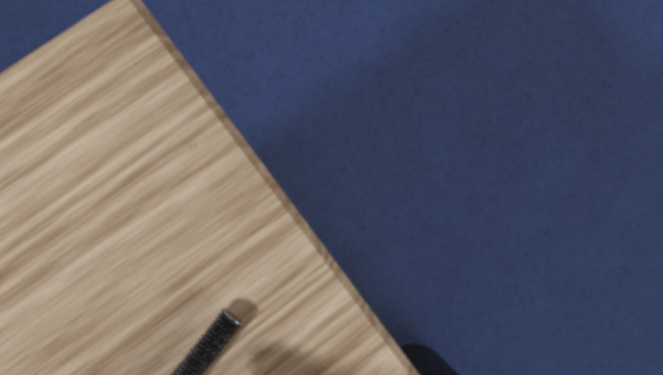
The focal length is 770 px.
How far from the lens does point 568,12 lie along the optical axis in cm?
94.2

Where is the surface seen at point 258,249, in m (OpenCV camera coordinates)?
(-0.016, 0.014, 0.177)

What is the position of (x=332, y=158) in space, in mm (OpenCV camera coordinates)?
(2, -34, 913)

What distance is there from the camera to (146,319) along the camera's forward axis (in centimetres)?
17.5

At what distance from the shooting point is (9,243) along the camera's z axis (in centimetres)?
17.0

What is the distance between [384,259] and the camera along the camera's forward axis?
92.9 cm

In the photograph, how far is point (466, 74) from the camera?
3.048 feet

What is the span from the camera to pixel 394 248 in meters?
0.930

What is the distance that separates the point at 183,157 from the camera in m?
0.174

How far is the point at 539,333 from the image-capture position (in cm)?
96.3

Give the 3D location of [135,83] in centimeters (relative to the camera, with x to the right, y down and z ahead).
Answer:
(-4.2, -2.3, 17.1)

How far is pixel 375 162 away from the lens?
92.0 centimetres
